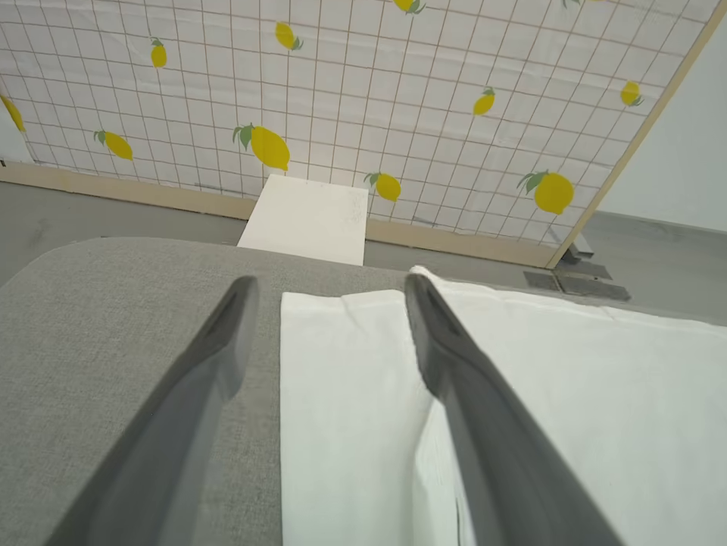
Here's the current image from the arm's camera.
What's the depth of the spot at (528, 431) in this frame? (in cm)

I'd estimate 7.8 cm.

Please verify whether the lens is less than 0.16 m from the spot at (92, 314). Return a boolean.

False

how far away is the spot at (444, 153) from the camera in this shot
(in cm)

Around 74.4 cm.

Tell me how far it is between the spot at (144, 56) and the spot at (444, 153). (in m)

roughly 0.593 m

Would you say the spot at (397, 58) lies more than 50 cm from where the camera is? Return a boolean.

True

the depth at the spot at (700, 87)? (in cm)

Looks like 80.1 cm.

